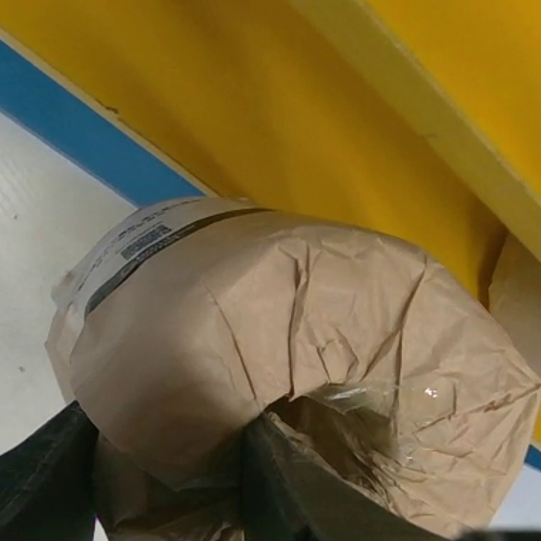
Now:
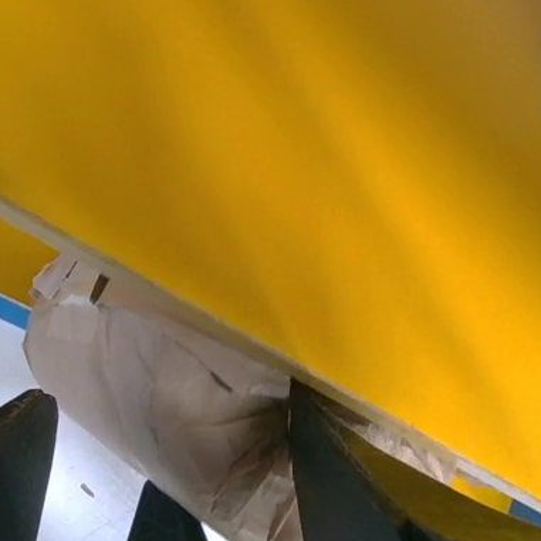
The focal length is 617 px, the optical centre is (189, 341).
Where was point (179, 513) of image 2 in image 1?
moved
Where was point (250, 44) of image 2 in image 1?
out of view
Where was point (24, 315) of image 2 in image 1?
hidden
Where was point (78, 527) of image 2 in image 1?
hidden
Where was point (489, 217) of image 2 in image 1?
out of view
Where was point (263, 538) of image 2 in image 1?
moved
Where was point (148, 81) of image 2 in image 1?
out of view
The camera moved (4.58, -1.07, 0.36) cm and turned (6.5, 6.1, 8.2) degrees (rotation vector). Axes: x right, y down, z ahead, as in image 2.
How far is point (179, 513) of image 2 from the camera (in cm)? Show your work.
Match in image 1: it moved, so can't triangulate
Estimated depth ~ 17.6 cm
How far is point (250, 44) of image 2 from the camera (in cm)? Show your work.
Match in image 1: out of view, so can't triangulate
Estimated depth ~ 10.8 cm
